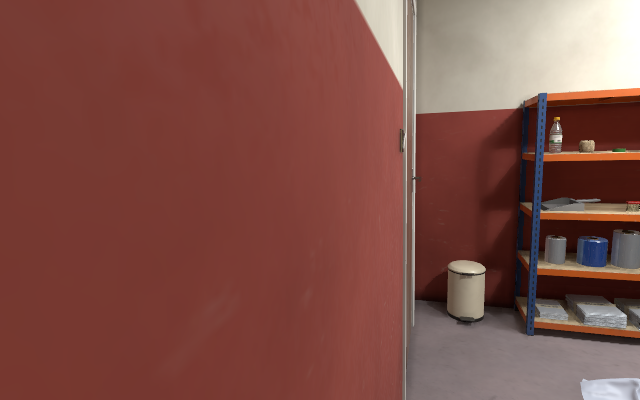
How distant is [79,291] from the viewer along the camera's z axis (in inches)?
4.95

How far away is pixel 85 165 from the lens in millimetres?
127

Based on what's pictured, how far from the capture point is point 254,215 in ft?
0.819

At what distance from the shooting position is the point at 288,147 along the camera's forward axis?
1.008ft

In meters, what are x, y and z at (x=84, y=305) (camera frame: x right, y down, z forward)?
(-0.082, 0.037, 0.127)

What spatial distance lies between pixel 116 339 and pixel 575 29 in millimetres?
3044

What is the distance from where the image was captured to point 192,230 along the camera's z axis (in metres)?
0.185

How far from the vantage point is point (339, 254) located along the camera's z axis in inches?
19.07

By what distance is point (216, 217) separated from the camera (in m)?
0.205

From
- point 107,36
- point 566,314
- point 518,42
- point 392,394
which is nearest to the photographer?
point 107,36

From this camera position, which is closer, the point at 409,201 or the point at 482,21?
the point at 409,201

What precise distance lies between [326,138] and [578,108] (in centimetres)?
268.4

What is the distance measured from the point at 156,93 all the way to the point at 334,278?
346mm

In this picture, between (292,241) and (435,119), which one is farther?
(435,119)

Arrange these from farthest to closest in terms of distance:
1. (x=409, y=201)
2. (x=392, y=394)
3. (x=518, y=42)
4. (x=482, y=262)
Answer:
(x=482, y=262), (x=518, y=42), (x=409, y=201), (x=392, y=394)

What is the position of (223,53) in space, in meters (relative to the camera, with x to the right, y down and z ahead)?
(-0.055, -0.084, 0.210)

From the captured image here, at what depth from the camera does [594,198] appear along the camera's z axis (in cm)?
247.4

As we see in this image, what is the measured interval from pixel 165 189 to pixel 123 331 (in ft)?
0.199

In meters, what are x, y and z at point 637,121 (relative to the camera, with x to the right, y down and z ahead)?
(2.026, -0.501, 2.344)

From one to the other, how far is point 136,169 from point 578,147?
2.949 m

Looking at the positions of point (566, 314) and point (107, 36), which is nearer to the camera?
point (107, 36)

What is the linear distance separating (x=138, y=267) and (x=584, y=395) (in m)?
2.308

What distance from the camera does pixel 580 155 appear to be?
211.6 cm
